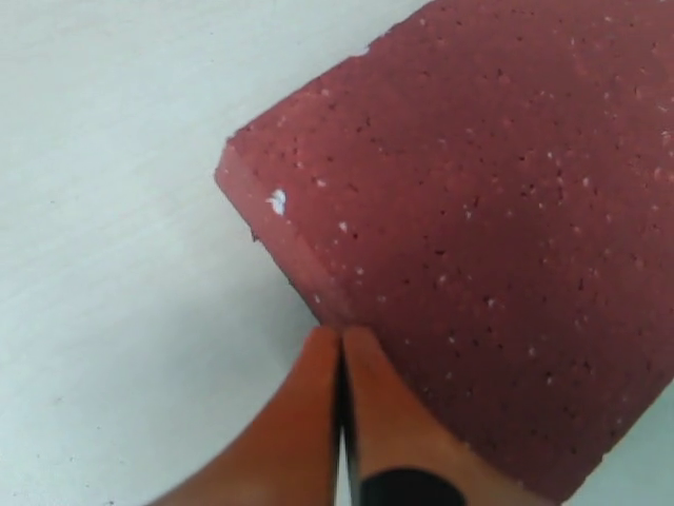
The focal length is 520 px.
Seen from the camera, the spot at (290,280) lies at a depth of 158mm.
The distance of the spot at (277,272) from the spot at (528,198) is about 77mm.
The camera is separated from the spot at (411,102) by 121mm.
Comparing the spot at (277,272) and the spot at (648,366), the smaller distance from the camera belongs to the spot at (648,366).
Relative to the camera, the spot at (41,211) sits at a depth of 147mm.
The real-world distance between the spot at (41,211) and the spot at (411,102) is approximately 106mm.
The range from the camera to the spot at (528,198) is 132mm.
